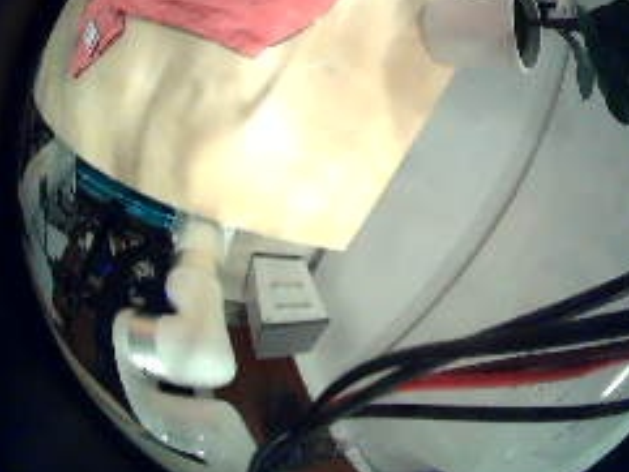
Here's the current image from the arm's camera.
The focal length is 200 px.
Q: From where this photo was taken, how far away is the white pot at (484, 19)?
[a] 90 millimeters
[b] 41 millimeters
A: [a] 90 millimeters
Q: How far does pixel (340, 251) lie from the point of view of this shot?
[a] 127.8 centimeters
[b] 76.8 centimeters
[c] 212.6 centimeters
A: [a] 127.8 centimeters
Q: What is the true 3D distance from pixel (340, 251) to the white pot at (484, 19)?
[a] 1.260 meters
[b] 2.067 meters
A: [a] 1.260 meters
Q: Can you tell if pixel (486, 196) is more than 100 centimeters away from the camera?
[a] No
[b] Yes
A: [a] No
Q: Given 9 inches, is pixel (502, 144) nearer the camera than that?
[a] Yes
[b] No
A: [b] No
